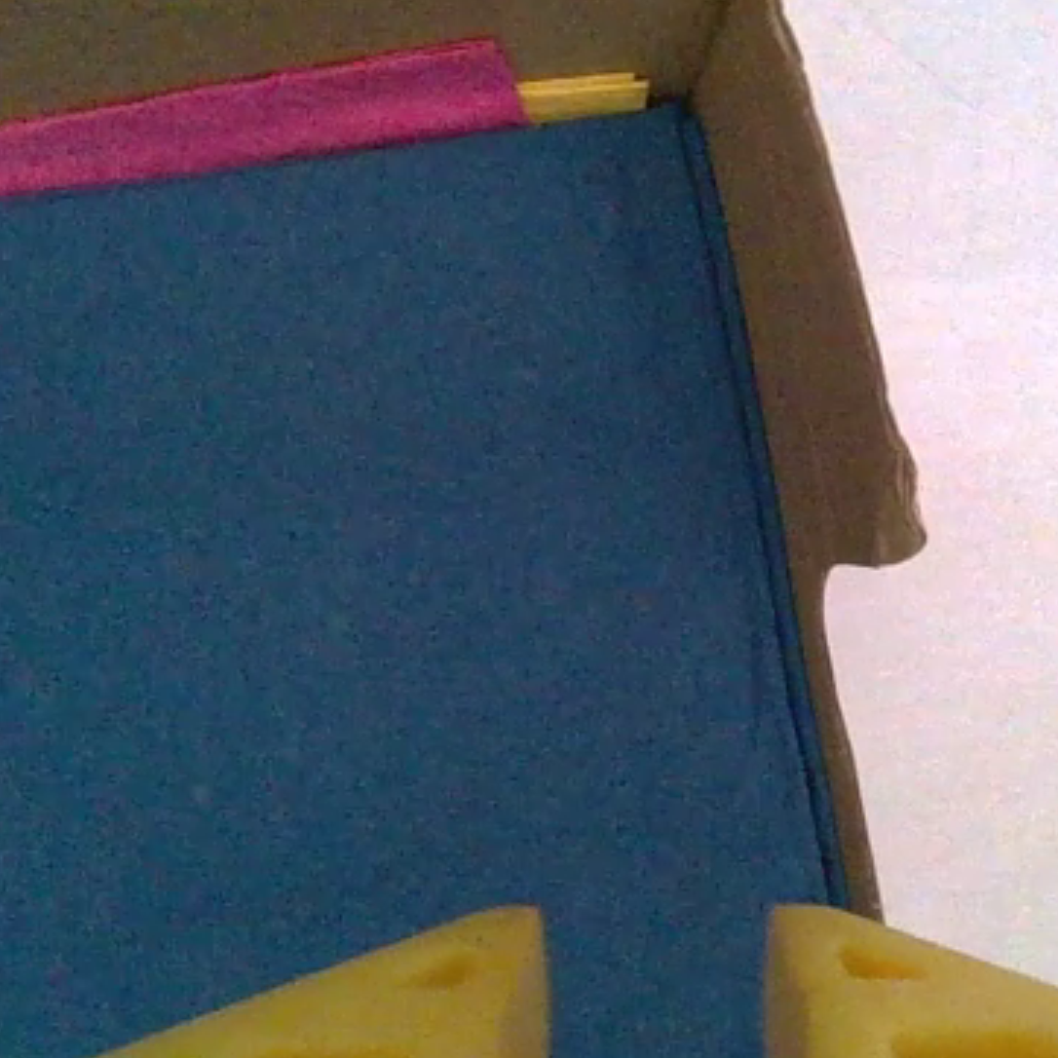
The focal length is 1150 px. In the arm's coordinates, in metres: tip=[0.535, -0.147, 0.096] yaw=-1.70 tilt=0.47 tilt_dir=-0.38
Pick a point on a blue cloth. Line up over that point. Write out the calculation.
Blue cloth: at (241, 577)
Where the gripper would land: (601, 815)
Offset right in the picture ≈ -0.044 m
Offset up in the picture ≈ 0.032 m
Picture right, in the arm's axes = (cos(yaw), sin(yaw)) = (cos(-1.70), sin(-1.70)) = (-0.129, -0.992)
Picture up, in the arm's axes = (-sin(yaw), cos(yaw)) = (0.992, -0.129)
Move = offset right × picture right + offset up × picture up = -0.044 × (-0.129, -0.992) + 0.032 × (0.992, -0.129) = (0.037, 0.040) m
Target = tip + move = (0.535, -0.147) + (0.037, 0.040) = (0.572, -0.107) m
Length of the move = √(0.037² + 0.040²) = 0.054 m
Lined up before moving (within 0.02 m)? 0.054 ≥ 0.02, so no
